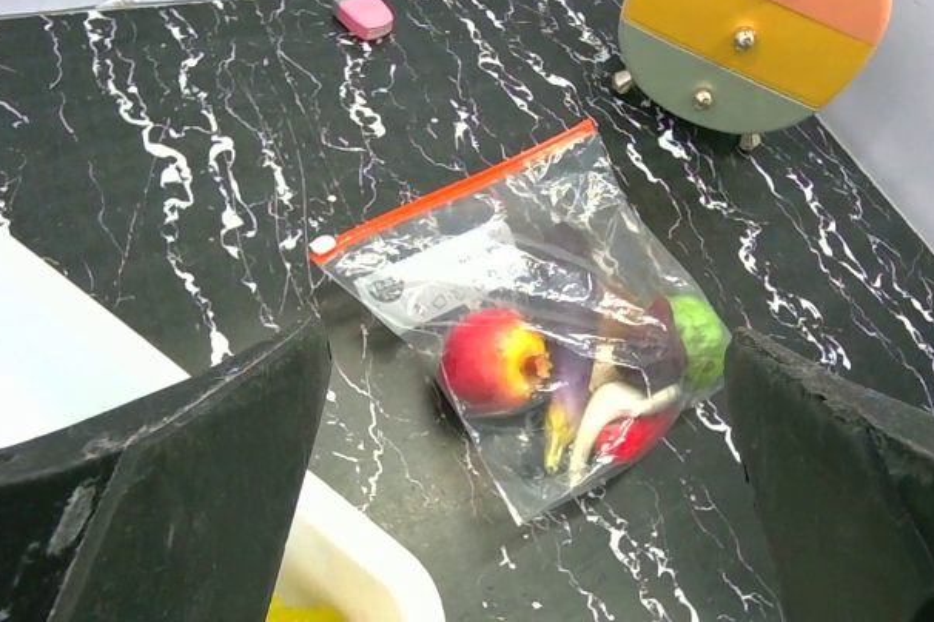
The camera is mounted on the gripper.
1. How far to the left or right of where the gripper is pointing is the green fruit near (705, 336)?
right: 0.126 meters
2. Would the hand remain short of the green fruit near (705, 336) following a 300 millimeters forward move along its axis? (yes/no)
no
